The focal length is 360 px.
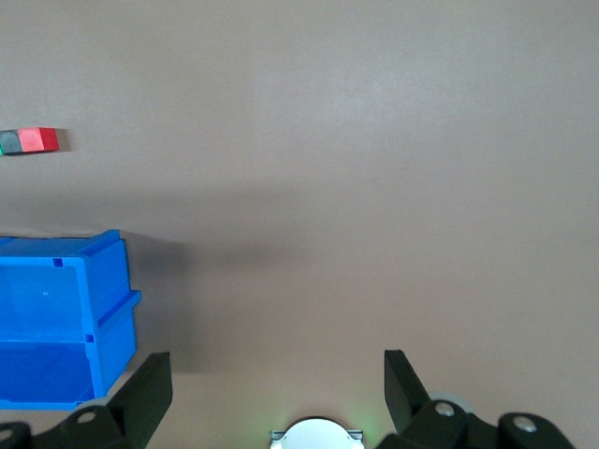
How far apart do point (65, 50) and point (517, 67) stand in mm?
703

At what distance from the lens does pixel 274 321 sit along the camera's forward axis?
667mm

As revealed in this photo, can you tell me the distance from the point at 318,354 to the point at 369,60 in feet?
1.697

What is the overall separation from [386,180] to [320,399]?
442mm

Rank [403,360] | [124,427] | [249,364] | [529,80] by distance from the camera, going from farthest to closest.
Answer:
[249,364] > [529,80] > [403,360] > [124,427]

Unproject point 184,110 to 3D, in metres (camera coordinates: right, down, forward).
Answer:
(-0.189, -0.186, 0.582)

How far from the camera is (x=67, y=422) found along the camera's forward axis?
0.330 feet

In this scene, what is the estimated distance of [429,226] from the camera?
2.018 feet

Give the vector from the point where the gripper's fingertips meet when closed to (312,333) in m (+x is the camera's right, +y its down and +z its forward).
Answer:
(0.030, 0.139, 0.506)

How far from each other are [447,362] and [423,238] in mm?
252

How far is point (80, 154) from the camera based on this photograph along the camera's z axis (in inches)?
23.78

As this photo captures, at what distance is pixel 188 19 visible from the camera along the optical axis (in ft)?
1.801

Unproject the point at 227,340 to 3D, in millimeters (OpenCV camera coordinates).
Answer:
(-139, 215, 680)

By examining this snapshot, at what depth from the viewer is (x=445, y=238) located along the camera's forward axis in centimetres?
62.0

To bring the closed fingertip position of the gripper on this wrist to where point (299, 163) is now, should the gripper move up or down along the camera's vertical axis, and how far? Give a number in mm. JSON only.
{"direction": "up", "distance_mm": 163}

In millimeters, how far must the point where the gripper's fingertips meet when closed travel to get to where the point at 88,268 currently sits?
441

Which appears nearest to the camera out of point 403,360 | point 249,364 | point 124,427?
point 124,427

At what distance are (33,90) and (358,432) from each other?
0.851m

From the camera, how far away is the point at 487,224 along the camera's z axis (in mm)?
612

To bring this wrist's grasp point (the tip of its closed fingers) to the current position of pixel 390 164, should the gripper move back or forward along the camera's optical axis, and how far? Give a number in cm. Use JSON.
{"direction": "forward", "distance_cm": 42.9}

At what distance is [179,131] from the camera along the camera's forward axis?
590 millimetres

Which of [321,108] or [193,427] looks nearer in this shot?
[321,108]

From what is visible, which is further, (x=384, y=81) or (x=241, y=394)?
(x=241, y=394)

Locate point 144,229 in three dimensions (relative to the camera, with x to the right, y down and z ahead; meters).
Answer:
(-0.275, 0.006, 0.632)

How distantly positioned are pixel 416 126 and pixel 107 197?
0.533 meters

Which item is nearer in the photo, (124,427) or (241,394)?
(124,427)

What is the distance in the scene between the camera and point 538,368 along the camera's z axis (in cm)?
67.4
